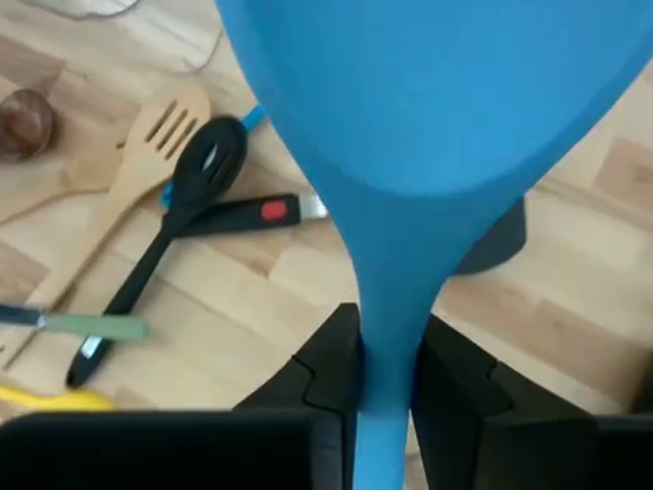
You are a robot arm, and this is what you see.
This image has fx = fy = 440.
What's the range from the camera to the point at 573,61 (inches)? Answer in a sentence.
The camera is 2.7 in from the point at 573,61.
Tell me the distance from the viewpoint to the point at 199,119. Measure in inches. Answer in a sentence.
I'd estimate 14.3 in.
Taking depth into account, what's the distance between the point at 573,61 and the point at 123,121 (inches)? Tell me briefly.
roughly 15.7 in
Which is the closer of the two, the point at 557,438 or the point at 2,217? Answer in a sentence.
The point at 557,438 is in front.
